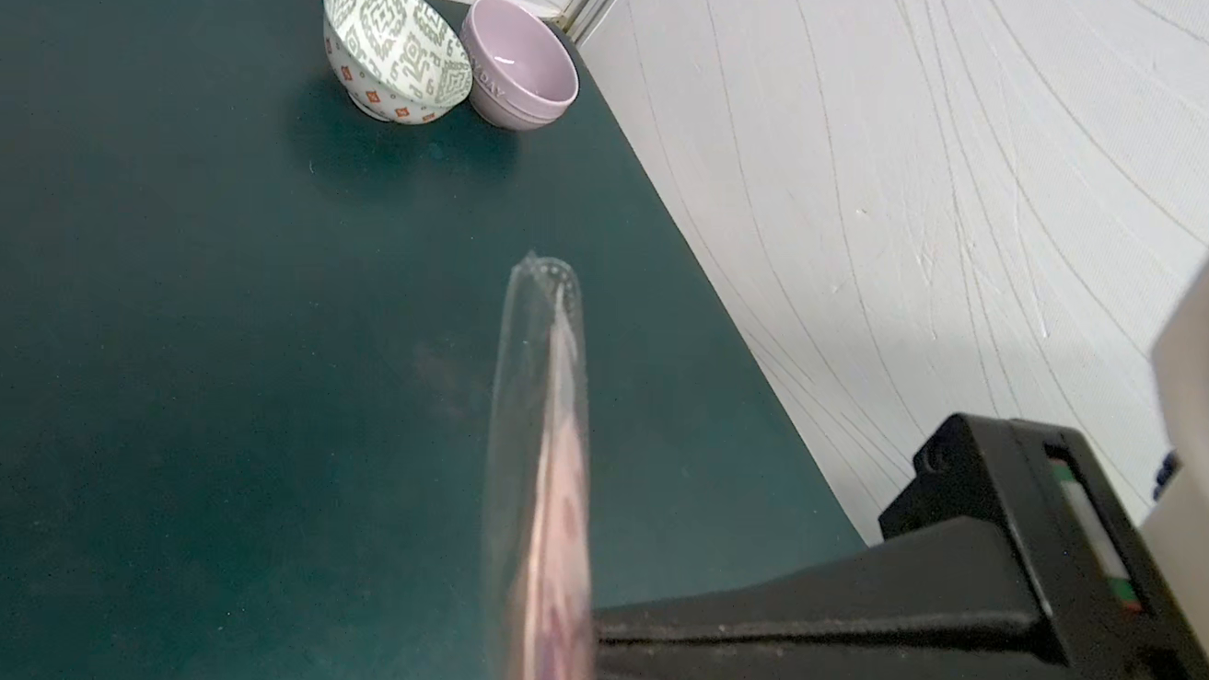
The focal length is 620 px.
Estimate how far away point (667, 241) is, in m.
0.684
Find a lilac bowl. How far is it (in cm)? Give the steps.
Position in the image: (538, 91)
Edge pixels: (509, 0), (529, 129)
Size in the image = sqrt((529 - 509)^2 + (129 - 0)^2) = 131 px
True size ≈ 11.5 cm
Depth = focal length * true size / size in the image = 620 * 11.5 / 131 = 54.4 cm
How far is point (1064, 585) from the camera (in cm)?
10.5
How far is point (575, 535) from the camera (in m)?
0.084
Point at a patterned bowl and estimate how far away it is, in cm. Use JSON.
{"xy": [397, 56], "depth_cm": 46.9}
